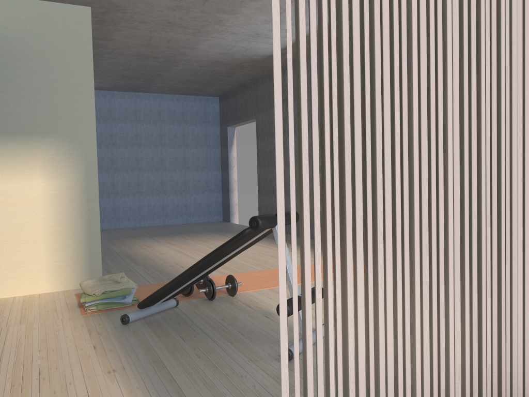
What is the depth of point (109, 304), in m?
3.547
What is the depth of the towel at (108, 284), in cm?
356.6
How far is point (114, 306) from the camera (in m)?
3.566
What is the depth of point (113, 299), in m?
3.524
